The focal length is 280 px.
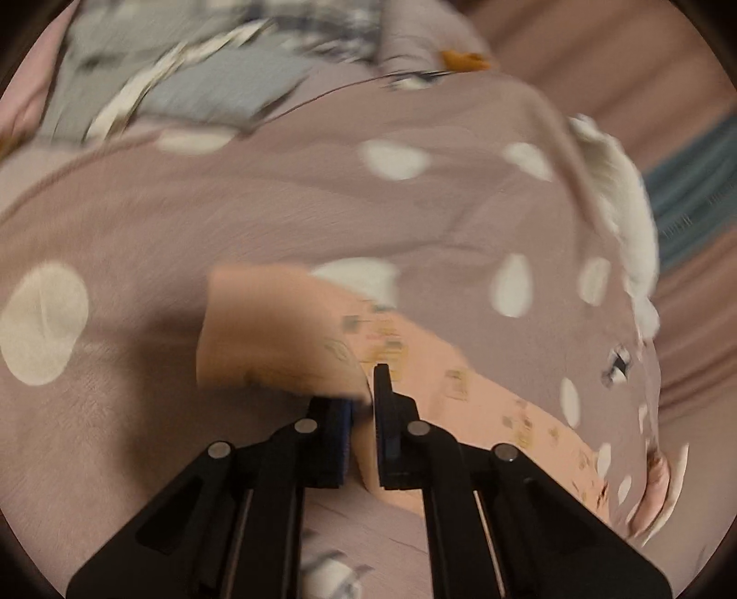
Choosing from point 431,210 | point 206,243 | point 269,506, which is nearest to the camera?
point 269,506

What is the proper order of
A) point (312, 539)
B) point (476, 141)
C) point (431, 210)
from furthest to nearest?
point (476, 141), point (431, 210), point (312, 539)

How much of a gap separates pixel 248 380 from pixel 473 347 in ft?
0.57

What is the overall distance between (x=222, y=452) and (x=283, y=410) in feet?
0.22

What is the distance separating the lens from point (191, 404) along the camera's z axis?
0.11m

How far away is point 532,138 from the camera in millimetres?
279

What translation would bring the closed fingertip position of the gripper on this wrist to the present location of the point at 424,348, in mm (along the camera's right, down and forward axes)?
(38, -3, 63)

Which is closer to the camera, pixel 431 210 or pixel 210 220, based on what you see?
pixel 210 220

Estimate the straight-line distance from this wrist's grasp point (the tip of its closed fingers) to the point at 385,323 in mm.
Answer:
58

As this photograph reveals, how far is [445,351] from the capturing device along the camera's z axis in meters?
0.20

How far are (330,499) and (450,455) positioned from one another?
0.10 meters

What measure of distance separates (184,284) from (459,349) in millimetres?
194

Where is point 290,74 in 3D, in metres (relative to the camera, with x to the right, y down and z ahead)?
(-0.086, -0.248, 0.225)

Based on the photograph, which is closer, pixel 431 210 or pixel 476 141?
pixel 431 210

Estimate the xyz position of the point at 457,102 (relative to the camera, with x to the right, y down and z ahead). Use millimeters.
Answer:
(111, -252, 282)

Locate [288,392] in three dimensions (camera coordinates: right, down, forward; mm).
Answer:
(-41, 46, 134)

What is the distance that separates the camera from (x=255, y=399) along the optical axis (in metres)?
0.12

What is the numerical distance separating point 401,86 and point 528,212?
23.4 cm

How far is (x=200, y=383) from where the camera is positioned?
0.374 feet

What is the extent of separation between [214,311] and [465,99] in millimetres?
365

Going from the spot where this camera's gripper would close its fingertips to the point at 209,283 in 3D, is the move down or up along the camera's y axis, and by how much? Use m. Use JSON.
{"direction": "up", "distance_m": 0.045}

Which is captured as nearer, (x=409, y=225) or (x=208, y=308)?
(x=208, y=308)

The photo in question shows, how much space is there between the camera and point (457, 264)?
231 mm

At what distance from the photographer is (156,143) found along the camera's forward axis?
0.14 metres

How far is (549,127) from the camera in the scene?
26.3 cm

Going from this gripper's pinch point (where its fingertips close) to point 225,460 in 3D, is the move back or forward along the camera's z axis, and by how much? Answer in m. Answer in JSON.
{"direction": "back", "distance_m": 0.071}

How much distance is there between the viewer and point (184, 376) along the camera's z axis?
0.364 ft
